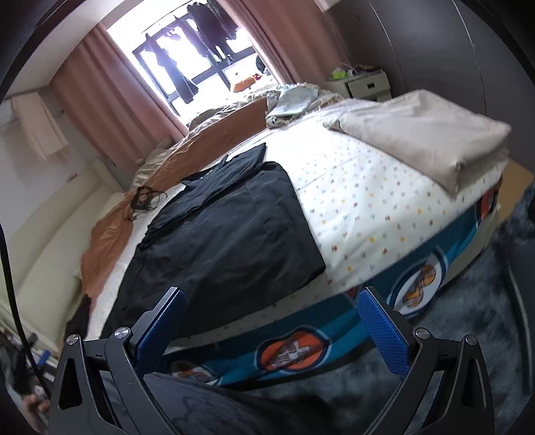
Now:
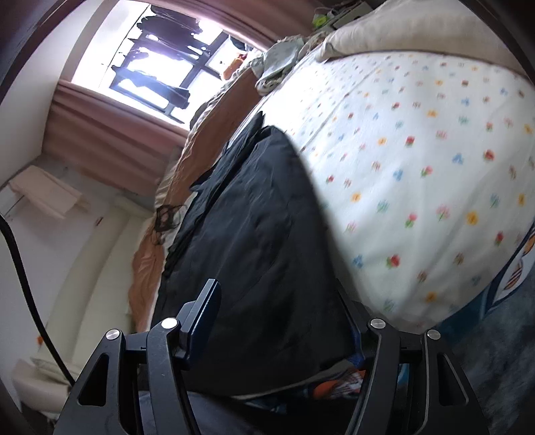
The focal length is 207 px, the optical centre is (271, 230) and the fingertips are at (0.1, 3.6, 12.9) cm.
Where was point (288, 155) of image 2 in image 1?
[290, 190]
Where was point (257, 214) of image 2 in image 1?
[266, 217]
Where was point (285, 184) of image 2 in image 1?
[292, 206]
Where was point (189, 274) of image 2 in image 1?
[188, 246]
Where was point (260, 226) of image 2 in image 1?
[268, 223]
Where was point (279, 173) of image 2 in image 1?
[287, 199]
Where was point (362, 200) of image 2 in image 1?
[327, 224]
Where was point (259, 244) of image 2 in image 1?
[267, 232]
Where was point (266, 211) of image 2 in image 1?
[274, 217]
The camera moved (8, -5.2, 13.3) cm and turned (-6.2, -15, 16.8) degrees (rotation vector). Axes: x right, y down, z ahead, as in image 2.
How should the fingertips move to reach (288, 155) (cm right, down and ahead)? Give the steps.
Match in image 1: (290, 190)
Lens distortion: small
Without the rotation = (290, 190) rotated by (6.2, 15, -16.8) degrees = (331, 151)
Disparity in x = 331 − 288 = 43 px
Pixels from centre = 331 − 271 = 60 px
Depth = (focal length × move right − pixels from centre × move ahead) ÷ disparity = (207 × 8 − 60 × 13.3) ÷ 43 = (1656 − 798) ÷ 43 = 858 ÷ 43 = 20.0 cm
Right of the camera ≈ 1.7 cm
Down from the camera ≈ -7.6 cm
Offset = (right, down, depth) − fingertips = (1.7, -7.6, 20.0) − (0.1, 3.6, 12.9) = (1.6, -11.2, 7.1) cm
Between the fingers? no
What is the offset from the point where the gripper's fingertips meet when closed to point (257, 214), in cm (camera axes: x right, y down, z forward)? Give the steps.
Match in image 1: (266, 217)
Lens distortion: small
Without the rotation = (266, 217) rotated by (6.2, 15, -16.8) degrees = (314, 188)
Disparity in x = 314 − 257 = 57 px
Pixels from centre = 314 − 271 = 43 px
Depth = (focal length × move right − pixels from centre × move ahead) ÷ disparity = (207 × 8 − 43 × 13.3) ÷ 57 = (1656 − 571.9) ÷ 57 = 1084.1 ÷ 57 = 19.0 cm
Right of the camera = (x − centre x) × depth ÷ focal length = (257 − 271) × 19.0 ÷ 207 = -1.3 cm
Down from the camera = (y − centre y) × depth ÷ focal length = (214 − 230) × 19.0 ÷ 207 = -1.5 cm
Offset = (right, down, depth) − fingertips = (-1.3, -1.5, 19.0) − (0.1, 3.6, 12.9) = (-1.4, -5.1, 6.1) cm
Between the fingers? no
